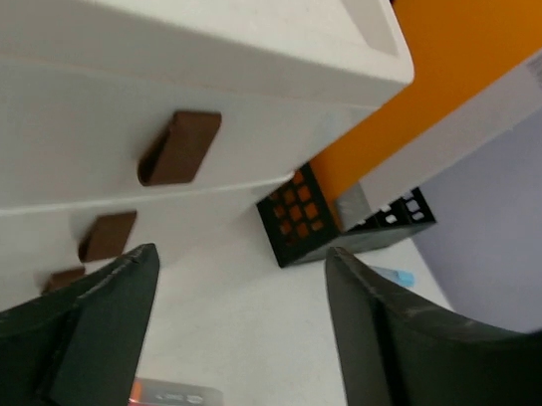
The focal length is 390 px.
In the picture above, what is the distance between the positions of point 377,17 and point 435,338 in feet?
0.68

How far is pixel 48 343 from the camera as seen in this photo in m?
0.07

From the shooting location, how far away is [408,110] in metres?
0.34

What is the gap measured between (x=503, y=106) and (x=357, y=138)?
0.418ft

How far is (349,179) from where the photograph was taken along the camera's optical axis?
386mm

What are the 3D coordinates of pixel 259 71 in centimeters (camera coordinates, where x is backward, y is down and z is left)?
(-13.5, -4.5, 0.4)

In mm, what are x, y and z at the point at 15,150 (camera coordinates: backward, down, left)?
(-113, -16, 77)

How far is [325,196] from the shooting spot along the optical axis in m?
0.41

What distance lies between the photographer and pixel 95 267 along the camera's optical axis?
0.24m

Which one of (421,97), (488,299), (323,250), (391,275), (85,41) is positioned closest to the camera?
(85,41)

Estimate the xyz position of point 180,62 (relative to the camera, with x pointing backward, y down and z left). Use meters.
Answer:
(-0.112, -0.041, 0.026)

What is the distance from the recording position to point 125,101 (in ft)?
0.38

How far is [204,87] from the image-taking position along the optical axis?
0.13m

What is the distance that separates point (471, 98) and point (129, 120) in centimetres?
26.5

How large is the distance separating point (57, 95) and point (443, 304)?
68.4 centimetres

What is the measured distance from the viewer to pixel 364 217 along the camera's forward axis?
1.233 ft

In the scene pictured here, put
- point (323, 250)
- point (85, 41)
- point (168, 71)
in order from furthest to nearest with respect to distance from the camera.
1. point (323, 250)
2. point (168, 71)
3. point (85, 41)

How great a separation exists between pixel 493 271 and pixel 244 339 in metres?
0.51

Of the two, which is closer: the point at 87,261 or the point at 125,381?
the point at 125,381

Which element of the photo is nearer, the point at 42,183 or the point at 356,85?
the point at 42,183

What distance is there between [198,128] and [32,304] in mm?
79

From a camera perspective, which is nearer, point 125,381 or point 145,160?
point 125,381

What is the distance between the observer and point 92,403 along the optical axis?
3.47 inches
